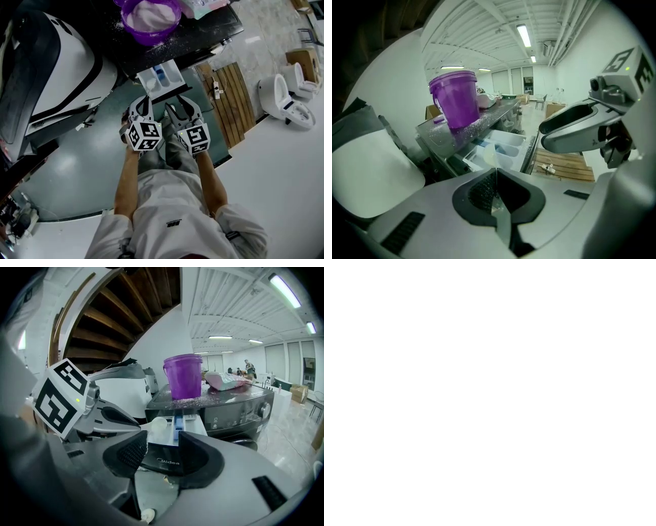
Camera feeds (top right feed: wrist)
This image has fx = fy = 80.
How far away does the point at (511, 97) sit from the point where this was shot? 497.2 cm
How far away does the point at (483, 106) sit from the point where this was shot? 41.6 cm
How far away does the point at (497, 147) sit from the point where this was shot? 22.1 cm
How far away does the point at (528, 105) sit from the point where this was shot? 446.1 cm
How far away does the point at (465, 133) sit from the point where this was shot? 19.9 cm
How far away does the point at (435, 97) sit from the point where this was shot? 18.3 cm
